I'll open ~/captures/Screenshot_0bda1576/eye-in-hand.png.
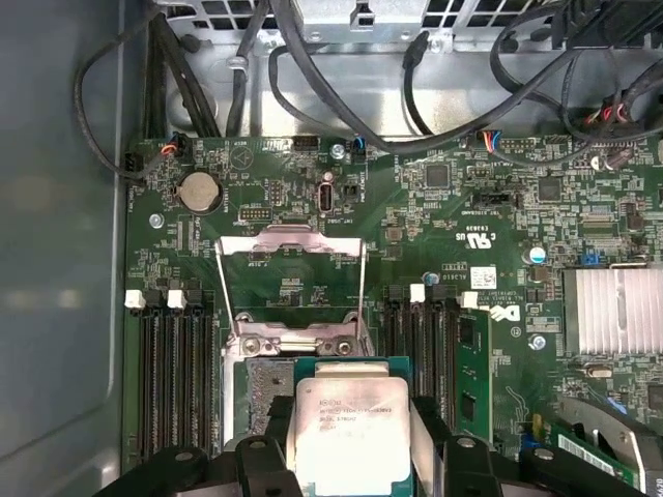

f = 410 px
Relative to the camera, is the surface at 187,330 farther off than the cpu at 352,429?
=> yes
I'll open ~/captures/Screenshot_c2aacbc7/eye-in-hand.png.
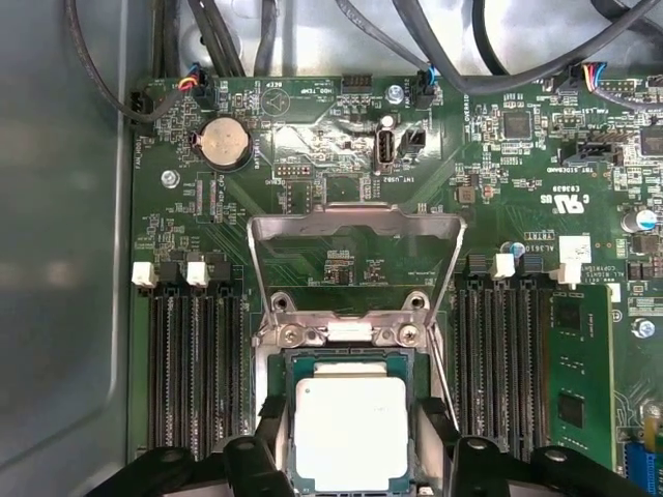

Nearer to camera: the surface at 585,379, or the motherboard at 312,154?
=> surface at 585,379
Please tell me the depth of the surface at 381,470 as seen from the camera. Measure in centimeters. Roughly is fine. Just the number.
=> 16
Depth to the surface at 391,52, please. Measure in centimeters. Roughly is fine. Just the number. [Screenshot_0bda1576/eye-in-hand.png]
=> 23
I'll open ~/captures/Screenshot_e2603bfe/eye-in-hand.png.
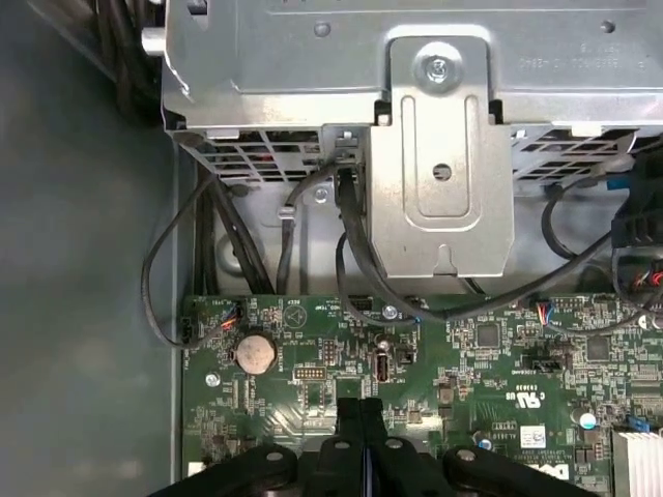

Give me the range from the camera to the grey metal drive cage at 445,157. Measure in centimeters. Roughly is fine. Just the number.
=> 14
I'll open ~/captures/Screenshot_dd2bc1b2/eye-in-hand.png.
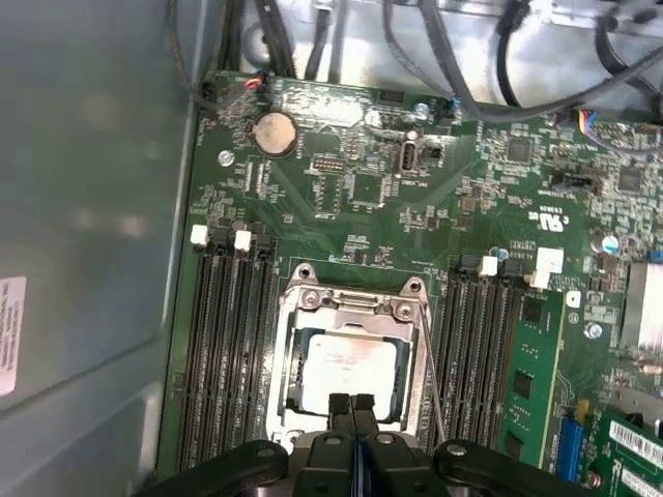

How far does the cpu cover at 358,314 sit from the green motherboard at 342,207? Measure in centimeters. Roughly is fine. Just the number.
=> 5
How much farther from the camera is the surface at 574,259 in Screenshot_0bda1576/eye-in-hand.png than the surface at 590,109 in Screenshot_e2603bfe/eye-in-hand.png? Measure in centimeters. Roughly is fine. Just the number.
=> 7
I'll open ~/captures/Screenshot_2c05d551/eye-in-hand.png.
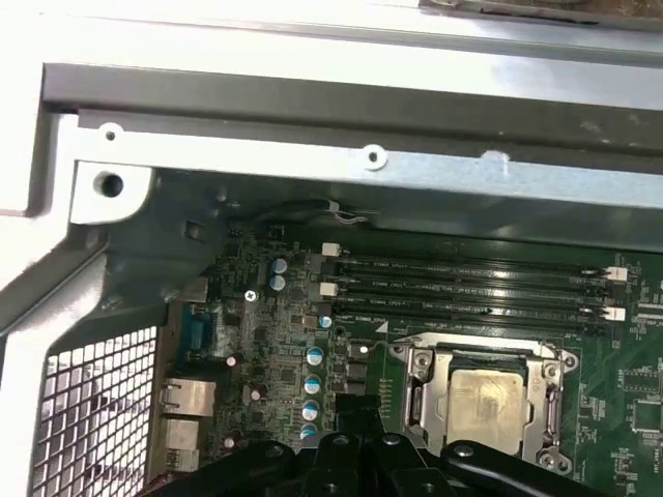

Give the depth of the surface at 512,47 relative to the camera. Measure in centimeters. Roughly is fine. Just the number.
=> 26
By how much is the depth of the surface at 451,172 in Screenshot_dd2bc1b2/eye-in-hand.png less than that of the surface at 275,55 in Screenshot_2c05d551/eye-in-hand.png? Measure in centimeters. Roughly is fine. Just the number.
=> 5
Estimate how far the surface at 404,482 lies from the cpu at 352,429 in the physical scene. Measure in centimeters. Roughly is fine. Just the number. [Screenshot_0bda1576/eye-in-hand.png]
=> 3
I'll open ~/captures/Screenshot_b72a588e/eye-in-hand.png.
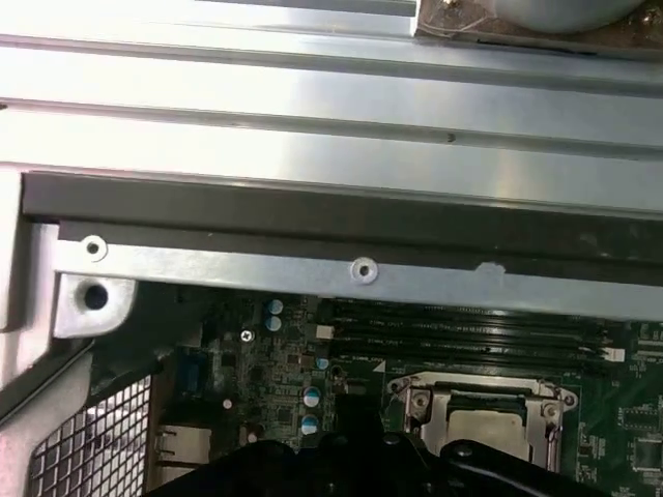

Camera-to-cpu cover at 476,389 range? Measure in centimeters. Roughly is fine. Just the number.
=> 22
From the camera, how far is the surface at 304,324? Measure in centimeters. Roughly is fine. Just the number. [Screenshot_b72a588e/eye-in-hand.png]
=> 22
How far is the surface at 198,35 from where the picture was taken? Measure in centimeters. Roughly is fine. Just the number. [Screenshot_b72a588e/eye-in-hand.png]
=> 25
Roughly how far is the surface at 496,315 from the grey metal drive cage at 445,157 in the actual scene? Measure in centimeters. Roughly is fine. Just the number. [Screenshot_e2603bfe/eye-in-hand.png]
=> 11
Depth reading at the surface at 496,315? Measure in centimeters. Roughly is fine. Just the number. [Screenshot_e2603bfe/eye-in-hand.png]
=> 22
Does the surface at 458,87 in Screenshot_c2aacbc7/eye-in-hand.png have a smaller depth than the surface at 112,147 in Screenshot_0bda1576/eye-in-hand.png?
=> yes
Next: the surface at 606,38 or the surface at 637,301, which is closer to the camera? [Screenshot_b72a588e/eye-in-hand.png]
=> surface at 637,301
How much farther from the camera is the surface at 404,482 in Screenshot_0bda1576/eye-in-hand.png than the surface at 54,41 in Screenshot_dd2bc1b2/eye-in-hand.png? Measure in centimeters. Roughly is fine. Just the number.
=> 5
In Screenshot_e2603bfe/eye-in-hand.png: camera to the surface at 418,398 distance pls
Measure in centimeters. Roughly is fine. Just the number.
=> 22
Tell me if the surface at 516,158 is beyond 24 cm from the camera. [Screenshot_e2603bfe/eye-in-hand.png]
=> no
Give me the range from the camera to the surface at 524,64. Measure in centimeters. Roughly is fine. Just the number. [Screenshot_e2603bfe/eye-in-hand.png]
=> 14
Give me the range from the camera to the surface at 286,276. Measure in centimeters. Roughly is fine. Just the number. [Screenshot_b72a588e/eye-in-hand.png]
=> 7
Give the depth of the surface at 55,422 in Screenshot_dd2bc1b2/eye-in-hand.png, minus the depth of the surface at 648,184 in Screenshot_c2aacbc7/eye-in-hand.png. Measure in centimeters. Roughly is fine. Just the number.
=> -5
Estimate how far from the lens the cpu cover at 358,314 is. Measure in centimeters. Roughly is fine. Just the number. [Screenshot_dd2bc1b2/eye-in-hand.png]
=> 20
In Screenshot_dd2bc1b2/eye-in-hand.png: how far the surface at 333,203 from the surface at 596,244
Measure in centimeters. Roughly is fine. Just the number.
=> 13
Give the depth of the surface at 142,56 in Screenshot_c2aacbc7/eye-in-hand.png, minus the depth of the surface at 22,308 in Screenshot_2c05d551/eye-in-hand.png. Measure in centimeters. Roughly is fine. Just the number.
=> 9
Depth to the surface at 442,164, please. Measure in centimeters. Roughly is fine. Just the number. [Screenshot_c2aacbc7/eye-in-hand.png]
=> 17
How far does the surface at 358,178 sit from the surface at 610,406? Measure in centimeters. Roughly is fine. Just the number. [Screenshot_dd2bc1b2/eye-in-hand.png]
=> 16
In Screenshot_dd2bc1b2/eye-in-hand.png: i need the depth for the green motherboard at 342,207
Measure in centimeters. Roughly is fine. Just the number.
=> 21
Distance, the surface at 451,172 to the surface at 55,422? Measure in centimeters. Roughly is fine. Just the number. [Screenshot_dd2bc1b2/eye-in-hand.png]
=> 19
